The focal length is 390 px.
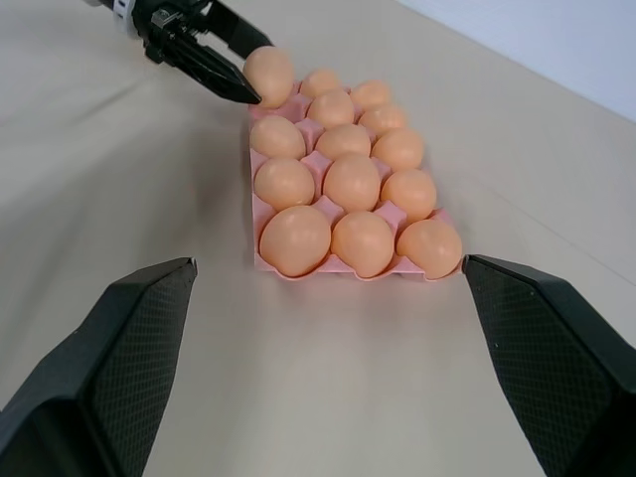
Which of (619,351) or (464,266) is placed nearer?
(619,351)

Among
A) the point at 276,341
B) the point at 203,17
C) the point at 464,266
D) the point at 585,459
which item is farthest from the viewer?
the point at 203,17

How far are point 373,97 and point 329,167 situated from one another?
0.110 meters

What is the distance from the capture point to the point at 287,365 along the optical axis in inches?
8.84

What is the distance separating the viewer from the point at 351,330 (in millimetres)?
251

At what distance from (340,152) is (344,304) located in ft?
0.393

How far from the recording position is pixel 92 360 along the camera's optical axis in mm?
60

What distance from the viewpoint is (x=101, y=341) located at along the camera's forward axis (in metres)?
0.062

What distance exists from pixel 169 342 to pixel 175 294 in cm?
1.1

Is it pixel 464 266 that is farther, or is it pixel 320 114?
pixel 320 114

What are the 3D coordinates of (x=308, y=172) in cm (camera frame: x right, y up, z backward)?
(-0.3, 4.7, -28.2)

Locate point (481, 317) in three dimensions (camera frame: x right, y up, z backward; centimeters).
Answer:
(4.1, -1.9, -9.5)

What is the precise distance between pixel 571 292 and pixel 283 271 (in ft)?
0.600

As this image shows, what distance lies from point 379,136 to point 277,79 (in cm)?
10.0

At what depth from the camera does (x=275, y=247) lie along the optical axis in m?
0.242

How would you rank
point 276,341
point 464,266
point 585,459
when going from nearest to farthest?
point 585,459 → point 464,266 → point 276,341

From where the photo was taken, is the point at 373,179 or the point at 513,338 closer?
the point at 513,338

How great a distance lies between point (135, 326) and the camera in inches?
2.69

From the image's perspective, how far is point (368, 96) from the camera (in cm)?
36.7

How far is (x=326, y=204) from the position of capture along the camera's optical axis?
27.8cm

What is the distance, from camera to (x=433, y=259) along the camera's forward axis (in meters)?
0.264

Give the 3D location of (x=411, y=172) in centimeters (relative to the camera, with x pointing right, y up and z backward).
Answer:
(7.7, 5.0, -30.1)
